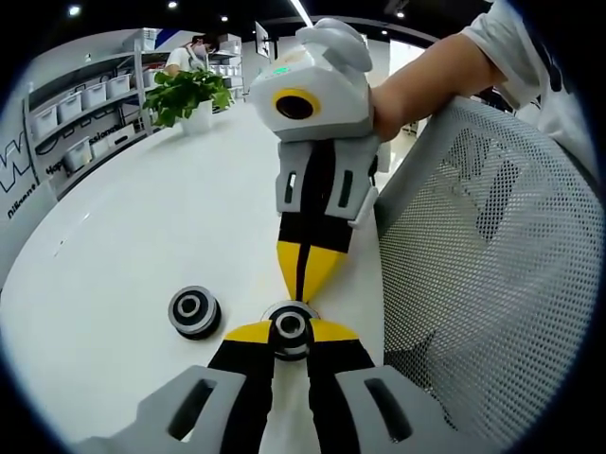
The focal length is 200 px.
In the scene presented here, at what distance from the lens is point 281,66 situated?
0.084 m

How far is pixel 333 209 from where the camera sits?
0.135 metres

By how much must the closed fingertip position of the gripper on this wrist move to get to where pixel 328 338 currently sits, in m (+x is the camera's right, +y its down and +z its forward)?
(0.011, -0.006, -0.028)

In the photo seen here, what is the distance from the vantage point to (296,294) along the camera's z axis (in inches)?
5.71

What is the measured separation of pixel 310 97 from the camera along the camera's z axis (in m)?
0.091

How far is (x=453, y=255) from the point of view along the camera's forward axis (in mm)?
141

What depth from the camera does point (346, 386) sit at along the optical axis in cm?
5.0

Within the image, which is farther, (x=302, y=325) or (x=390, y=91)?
(x=390, y=91)

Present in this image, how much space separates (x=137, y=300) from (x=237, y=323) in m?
0.113

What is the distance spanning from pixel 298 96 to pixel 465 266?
0.179m

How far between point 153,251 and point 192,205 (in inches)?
3.65

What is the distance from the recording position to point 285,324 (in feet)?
0.408

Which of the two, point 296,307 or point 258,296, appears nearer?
point 296,307

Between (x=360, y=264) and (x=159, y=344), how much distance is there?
19.6cm

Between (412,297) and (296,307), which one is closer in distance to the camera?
(296,307)

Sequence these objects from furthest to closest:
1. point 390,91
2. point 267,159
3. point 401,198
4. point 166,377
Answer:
point 267,159 > point 401,198 > point 390,91 > point 166,377

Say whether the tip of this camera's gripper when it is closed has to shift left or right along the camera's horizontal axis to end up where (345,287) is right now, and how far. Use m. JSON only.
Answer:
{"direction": "right", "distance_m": 0.036}

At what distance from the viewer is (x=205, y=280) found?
0.168 metres

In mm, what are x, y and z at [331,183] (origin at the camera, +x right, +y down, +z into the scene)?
(26, -37, 154)

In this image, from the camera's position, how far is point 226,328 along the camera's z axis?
13.4 cm

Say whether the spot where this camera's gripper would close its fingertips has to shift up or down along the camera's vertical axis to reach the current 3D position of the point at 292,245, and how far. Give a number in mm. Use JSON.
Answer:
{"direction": "up", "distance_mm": 47}

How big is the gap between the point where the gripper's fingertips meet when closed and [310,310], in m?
0.016

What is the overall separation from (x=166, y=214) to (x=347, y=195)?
0.256 metres

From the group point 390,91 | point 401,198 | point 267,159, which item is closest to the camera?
point 390,91

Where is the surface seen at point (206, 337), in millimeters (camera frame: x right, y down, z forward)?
(-69, 81, 125)

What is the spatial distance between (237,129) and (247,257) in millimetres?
602

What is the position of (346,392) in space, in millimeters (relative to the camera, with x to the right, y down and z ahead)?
(15, 52, 47)
